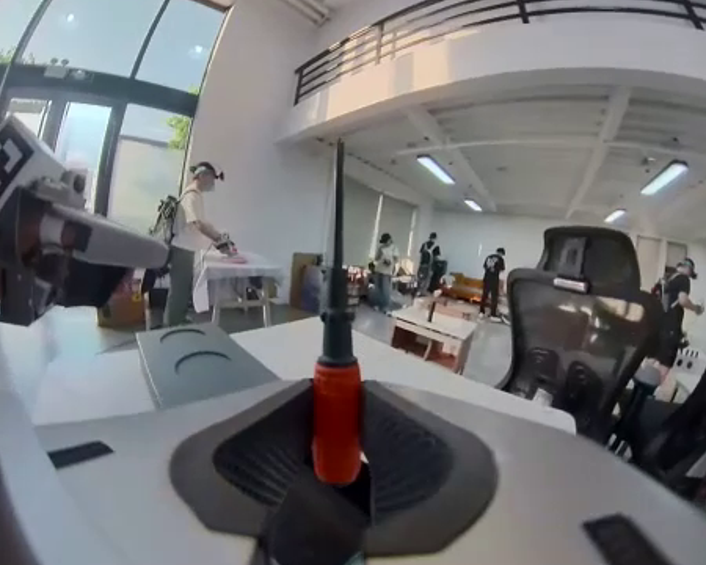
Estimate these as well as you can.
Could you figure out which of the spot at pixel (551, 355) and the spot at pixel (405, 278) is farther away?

spot at pixel (405, 278)

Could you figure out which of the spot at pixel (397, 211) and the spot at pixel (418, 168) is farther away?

spot at pixel (397, 211)

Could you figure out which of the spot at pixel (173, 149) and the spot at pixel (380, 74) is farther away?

spot at pixel (173, 149)

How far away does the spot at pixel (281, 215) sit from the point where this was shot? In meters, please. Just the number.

3.5

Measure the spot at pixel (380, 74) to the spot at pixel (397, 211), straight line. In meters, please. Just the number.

3.9

